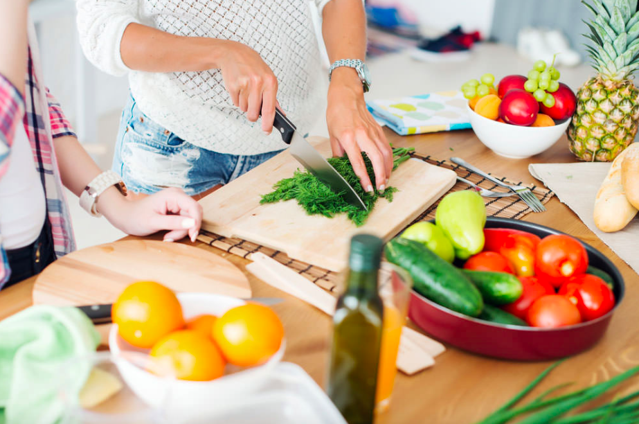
The bowl of oranges seen at (194, 346) or the woven placemat bigger?
The woven placemat.
Does the white fruit bowl seen at (185, 389) measure wider than 0.09 metres across?
Yes.
the round red pan seen at (516, 334) vs the woven placemat, which is further away
The woven placemat.
